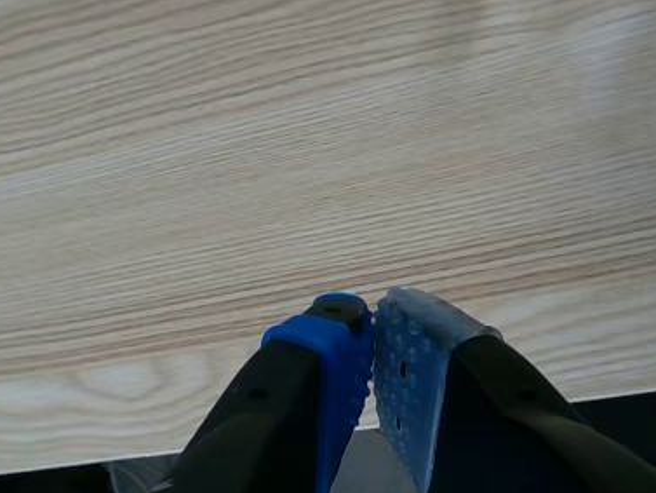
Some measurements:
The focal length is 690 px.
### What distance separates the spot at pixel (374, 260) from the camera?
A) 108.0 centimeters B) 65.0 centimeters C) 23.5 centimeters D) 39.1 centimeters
C

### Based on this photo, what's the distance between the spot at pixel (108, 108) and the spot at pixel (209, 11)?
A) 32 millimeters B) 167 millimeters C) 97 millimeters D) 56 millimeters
D

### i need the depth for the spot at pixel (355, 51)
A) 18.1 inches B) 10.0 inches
B

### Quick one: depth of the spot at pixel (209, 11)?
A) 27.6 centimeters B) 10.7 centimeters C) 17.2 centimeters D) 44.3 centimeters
A

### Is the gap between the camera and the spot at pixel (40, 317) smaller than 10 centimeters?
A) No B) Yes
A

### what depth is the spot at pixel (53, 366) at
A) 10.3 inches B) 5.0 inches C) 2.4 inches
A

